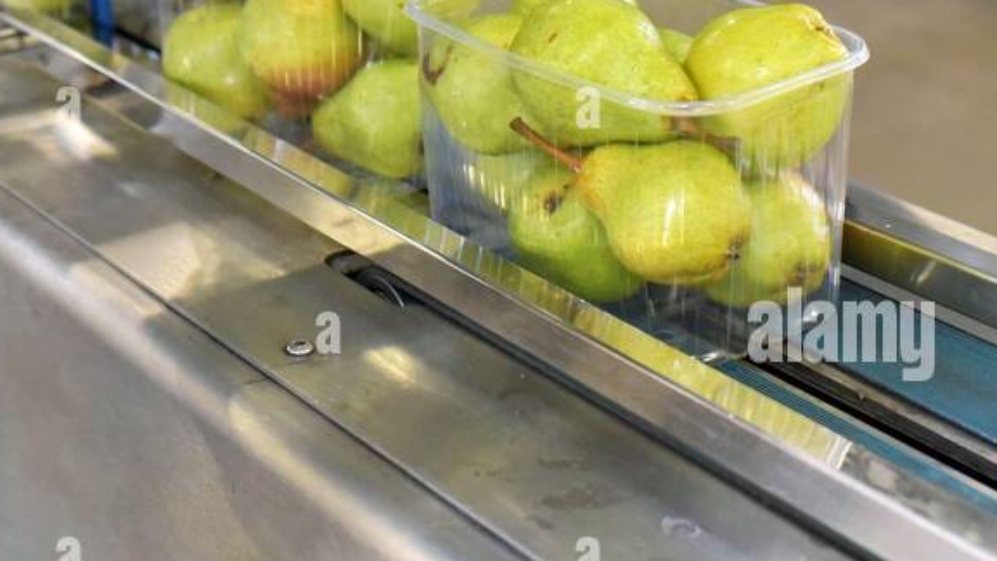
Operator: i need the depth for the clear plastic tray at (639, 168)
Robot: 43 inches.
